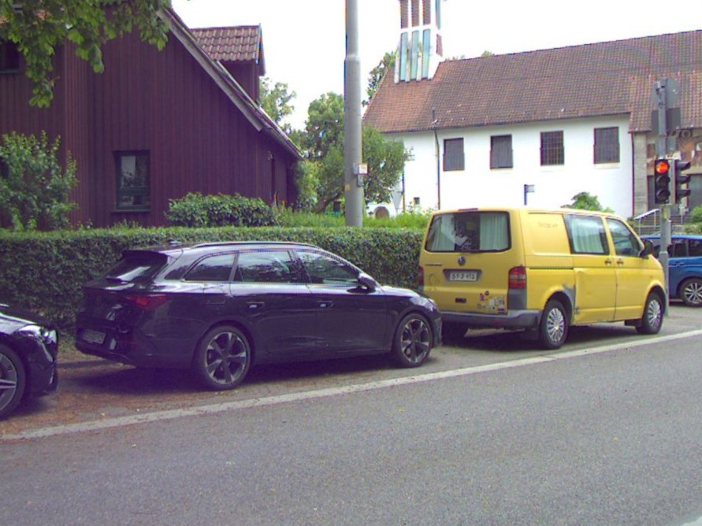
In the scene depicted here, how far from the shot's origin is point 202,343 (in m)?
7.50

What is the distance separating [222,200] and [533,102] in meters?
41.2

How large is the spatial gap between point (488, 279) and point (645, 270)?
3801mm

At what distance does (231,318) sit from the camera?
7.95 metres

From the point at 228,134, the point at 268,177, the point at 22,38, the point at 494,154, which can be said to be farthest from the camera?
the point at 494,154

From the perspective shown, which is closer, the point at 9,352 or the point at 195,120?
the point at 9,352

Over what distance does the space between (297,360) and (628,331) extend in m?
6.17

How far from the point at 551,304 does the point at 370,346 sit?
11.0 feet

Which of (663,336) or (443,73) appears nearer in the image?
(663,336)

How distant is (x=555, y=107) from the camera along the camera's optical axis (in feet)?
173

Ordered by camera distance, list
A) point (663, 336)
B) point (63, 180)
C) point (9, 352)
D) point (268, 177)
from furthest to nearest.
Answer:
1. point (268, 177)
2. point (63, 180)
3. point (663, 336)
4. point (9, 352)

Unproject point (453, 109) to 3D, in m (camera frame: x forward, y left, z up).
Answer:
(56.10, -7.02, 10.49)

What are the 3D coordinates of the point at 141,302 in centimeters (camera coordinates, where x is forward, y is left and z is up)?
(731, 202, -37)

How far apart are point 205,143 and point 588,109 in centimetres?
3971

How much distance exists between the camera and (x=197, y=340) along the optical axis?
7499 millimetres

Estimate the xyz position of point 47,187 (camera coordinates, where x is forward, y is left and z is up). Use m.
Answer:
(14.81, 6.07, 1.43)

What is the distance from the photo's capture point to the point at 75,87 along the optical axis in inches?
658

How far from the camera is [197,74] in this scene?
17.2m

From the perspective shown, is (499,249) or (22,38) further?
(499,249)

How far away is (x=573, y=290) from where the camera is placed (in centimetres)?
1187

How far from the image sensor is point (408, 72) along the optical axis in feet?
202

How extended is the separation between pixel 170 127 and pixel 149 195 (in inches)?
63.0

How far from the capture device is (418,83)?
60.0 m
